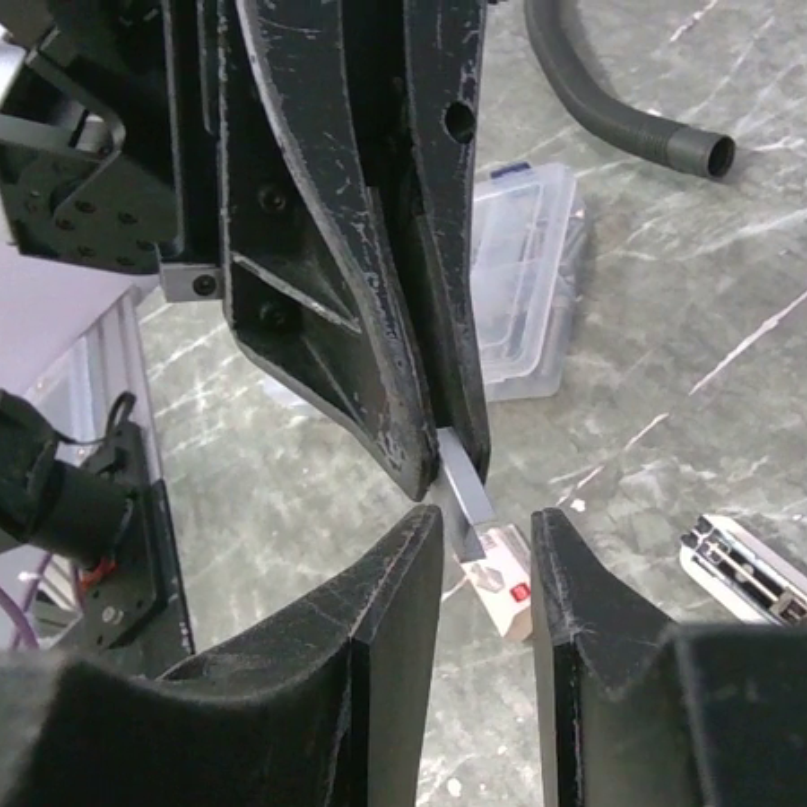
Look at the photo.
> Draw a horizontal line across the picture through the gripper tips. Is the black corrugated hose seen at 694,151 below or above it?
The black corrugated hose seen at 694,151 appears above the gripper tips in the picture.
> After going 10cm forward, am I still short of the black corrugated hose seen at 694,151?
Yes.
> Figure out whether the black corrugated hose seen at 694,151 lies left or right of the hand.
I'd say right.
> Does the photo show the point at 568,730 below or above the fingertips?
In the photo, the point at 568,730 is below the fingertips.
